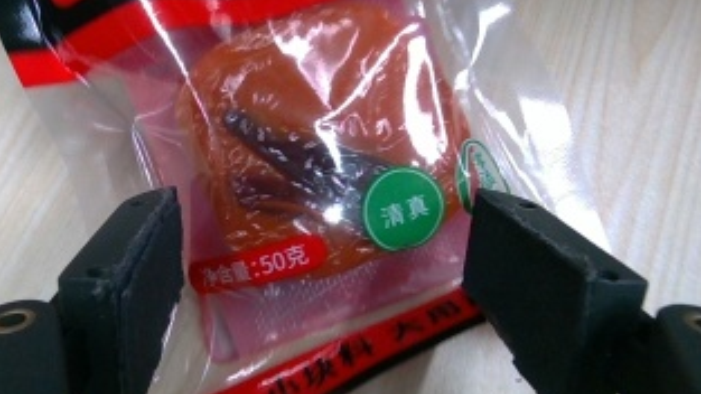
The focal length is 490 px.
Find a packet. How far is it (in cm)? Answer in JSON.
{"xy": [281, 68], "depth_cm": 9.3}
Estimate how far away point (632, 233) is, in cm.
12.4
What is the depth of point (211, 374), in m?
0.110
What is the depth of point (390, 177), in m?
0.088
